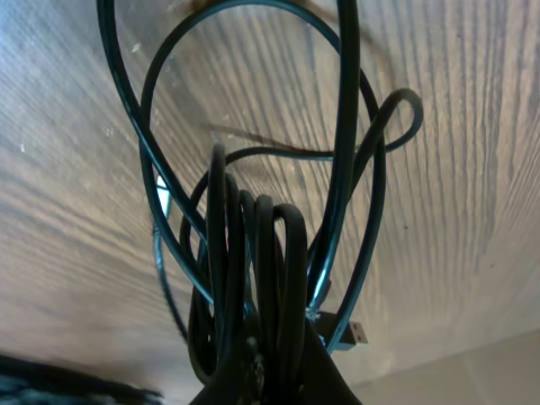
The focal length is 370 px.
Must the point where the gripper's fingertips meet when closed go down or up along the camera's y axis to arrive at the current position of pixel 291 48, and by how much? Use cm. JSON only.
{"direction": "up", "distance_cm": 10.5}

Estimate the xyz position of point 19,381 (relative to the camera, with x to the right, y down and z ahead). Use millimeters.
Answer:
(-249, 179, 370)

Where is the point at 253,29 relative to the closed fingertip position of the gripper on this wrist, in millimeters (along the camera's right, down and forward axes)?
(-10, -108, 63)

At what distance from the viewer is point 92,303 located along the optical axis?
0.310 metres

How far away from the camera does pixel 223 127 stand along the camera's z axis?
19.5 cm

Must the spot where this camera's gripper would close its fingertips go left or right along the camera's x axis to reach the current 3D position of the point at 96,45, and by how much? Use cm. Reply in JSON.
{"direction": "left", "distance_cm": 7.4}

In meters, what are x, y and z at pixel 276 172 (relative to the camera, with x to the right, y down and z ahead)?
(0.004, -0.019, 0.230)

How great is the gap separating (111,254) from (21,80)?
14.0 cm

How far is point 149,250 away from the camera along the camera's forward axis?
0.881 feet

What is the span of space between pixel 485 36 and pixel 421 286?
32.0 cm

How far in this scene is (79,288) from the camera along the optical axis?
0.290 m

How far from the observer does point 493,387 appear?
30.25 inches

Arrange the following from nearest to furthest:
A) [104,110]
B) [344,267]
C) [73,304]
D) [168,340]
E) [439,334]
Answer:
1. [104,110]
2. [73,304]
3. [344,267]
4. [168,340]
5. [439,334]

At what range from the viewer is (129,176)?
0.687 feet

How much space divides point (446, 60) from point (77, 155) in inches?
7.83

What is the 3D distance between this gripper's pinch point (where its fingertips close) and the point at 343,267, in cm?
26.7

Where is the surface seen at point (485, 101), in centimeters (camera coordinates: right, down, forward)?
(13.1, -6.1, 21.6)

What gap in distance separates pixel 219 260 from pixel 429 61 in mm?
161

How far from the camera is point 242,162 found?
0.218m

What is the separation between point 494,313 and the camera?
0.599 metres

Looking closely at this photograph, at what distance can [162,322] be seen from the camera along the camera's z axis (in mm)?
367

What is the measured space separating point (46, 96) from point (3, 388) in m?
0.355

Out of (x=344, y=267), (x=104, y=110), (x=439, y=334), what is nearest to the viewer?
(x=104, y=110)

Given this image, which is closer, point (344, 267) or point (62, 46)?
point (62, 46)

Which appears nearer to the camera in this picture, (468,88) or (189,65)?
(189,65)

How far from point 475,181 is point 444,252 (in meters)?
0.114

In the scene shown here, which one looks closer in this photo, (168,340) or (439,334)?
(168,340)
